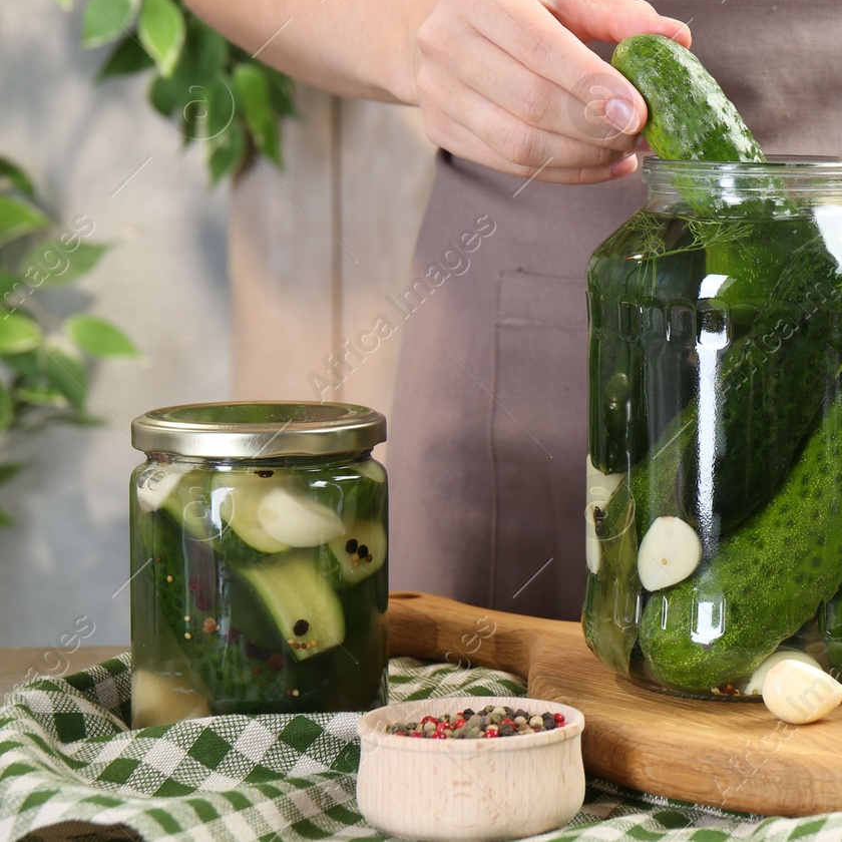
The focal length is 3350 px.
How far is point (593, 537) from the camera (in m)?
1.174
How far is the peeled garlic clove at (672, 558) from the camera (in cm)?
113.7
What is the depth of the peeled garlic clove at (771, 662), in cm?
114.7
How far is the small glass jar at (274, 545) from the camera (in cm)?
114.5
